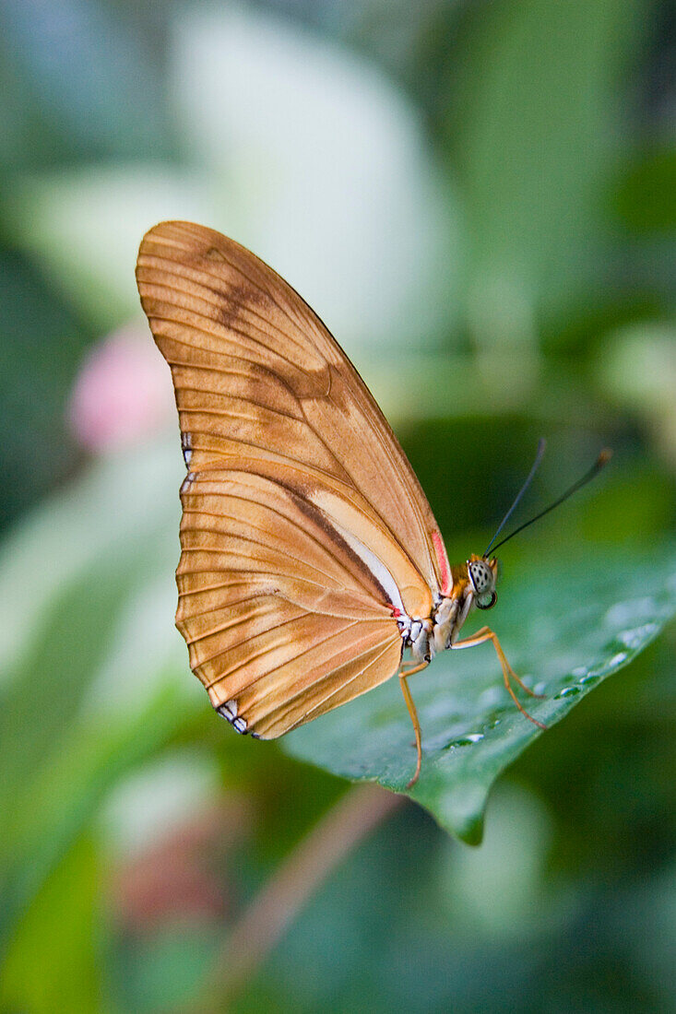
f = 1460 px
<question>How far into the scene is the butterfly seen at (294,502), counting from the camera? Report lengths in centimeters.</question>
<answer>about 13.1 centimeters</answer>
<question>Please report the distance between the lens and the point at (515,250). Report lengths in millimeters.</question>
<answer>about 177 millimeters</answer>
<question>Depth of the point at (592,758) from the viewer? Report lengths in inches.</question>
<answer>about 6.2 inches</answer>
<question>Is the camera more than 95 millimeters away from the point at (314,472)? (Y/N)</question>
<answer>Y</answer>
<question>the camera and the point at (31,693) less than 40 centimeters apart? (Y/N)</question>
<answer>Y</answer>
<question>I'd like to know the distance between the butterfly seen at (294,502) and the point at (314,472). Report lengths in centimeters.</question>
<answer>about 0.4 centimeters</answer>
